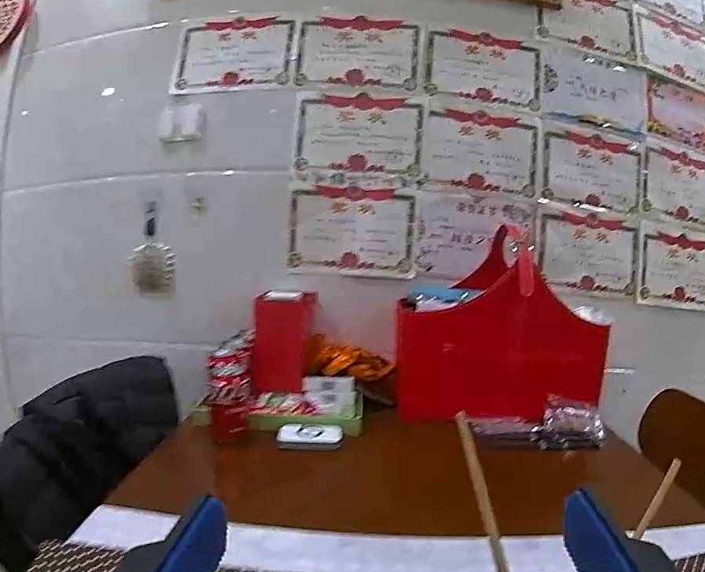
Out of the surface at (185, 473) and the surface at (585, 263), the one further from the camera is the surface at (585, 263).
In this image, the depth of the surface at (435, 252) is roughly 40.1 inches.
By my estimate, the surface at (684, 250) is 39.3 inches from the camera.
The camera sees the surface at (190, 380) at a depth of 41.5 inches.
The range from the camera to the surface at (2, 402) is 41.3 inches.
